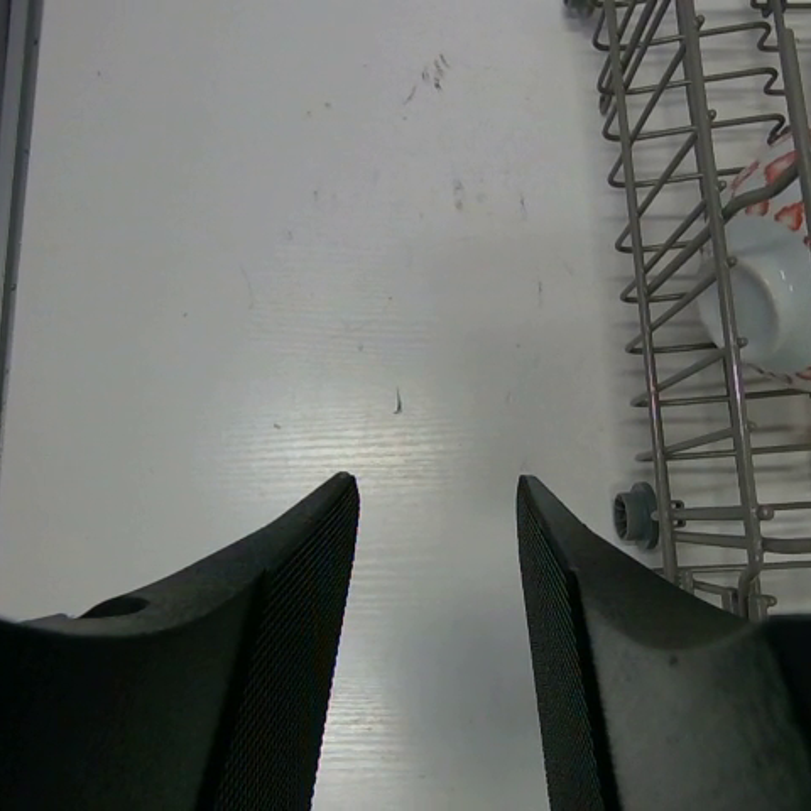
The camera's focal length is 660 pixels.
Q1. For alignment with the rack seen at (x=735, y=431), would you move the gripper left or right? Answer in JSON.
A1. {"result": "right"}

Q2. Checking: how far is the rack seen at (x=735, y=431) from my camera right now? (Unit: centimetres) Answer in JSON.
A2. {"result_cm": 22.8}

